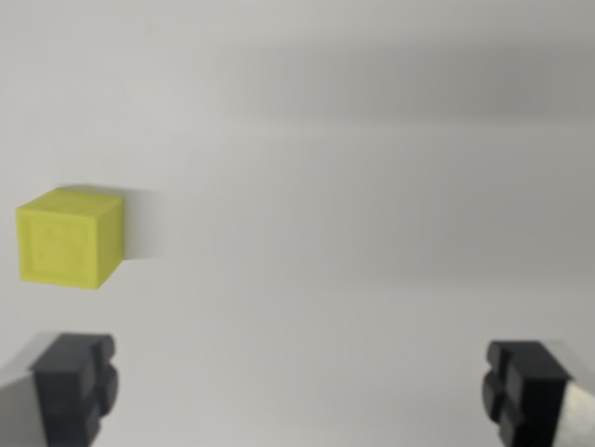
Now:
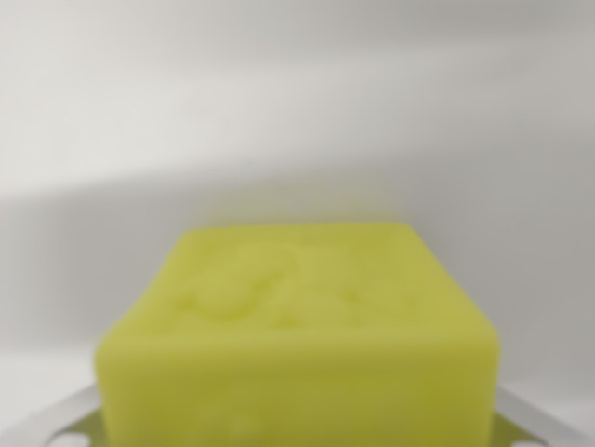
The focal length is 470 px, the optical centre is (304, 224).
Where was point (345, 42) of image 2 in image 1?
[102, 149]
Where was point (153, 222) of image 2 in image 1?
[43, 191]
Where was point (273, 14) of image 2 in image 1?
[82, 139]
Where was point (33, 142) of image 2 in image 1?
[10, 163]
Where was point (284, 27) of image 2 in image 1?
[85, 143]
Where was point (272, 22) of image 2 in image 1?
[81, 141]
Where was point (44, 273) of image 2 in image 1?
[8, 202]
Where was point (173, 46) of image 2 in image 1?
[53, 143]
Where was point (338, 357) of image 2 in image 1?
[67, 225]
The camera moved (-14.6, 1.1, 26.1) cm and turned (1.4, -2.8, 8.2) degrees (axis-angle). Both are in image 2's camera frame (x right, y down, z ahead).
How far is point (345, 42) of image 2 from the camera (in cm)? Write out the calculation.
Match in image 1: (102, 149)
Lens distortion: small
Without the rotation = (102, 149) rotated by (-1.4, 2.8, -8.2) degrees = (122, 189)
Parallax in x = 122 − 345 = -223 px
Pixels from centre = 122 − 304 = -182 px
Depth = (focal length × move right − pixels from centre × move ahead) / parallax = (470 × (-14.6) − (-182) × 26.1) / (-223) = (-6862 − (-4750.2)) / (-223) = -2111.8 / (-223) = 9.5 cm
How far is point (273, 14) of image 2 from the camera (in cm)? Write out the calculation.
Match in image 1: (82, 139)
Lens distortion: small
Without the rotation = (82, 139) rotated by (-1.4, 2.8, -8.2) degrees = (101, 183)
Parallax in x = 101 − 273 = -172 px
Pixels from centre = 101 − 304 = -203 px
Depth = (focal length × move right − pixels from centre × move ahead) / parallax = (470 × (-14.6) − (-203) × 26.1) / (-172) = (-6862 − (-5298.3)) / (-172) = -1563.7 / (-172) = 9.1 cm
